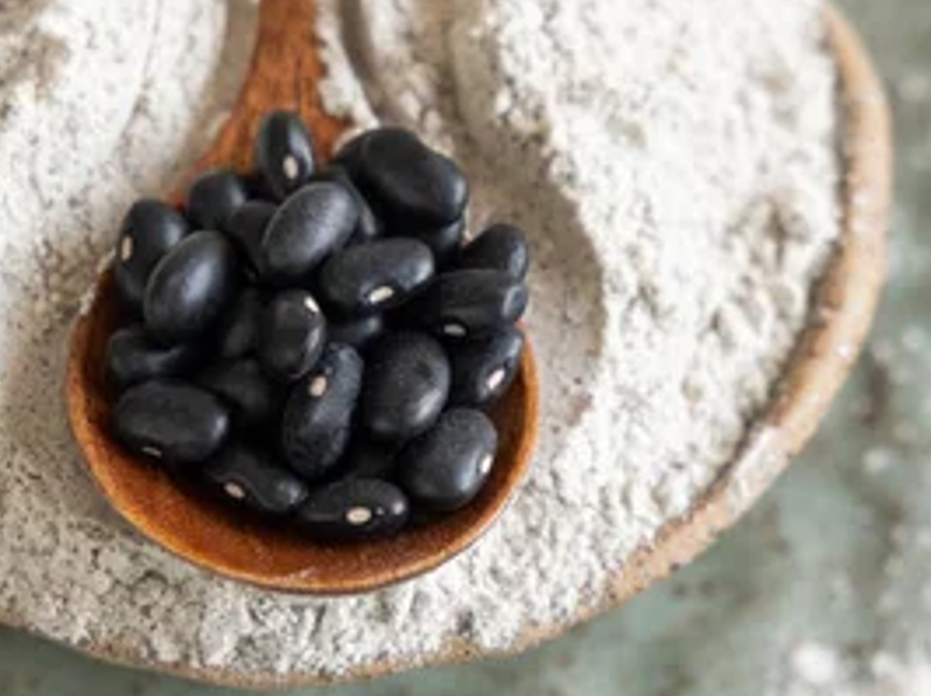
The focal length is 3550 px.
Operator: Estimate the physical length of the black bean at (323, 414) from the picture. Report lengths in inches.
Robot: 0.5 inches
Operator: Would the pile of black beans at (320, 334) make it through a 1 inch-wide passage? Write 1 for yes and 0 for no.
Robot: 0
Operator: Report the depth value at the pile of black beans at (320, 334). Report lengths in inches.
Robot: 13.2 inches
